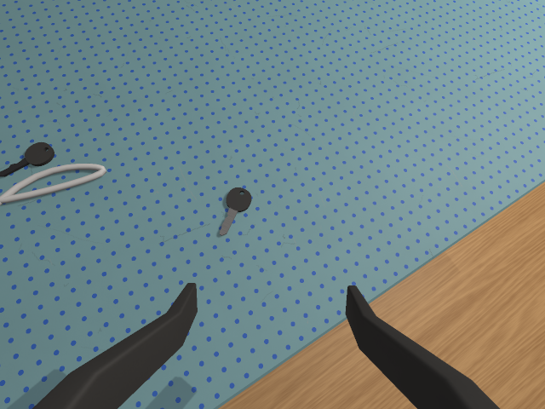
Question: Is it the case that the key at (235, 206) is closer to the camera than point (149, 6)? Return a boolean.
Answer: true

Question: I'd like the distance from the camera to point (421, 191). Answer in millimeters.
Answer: Estimated at 287 mm.

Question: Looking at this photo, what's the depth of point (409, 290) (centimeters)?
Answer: About 102.1 cm from the camera.

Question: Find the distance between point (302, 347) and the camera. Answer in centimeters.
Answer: I'd estimate 23.1 cm.

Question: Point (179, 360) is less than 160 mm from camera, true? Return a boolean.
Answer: false

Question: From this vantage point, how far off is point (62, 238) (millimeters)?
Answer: The depth is 246 mm.

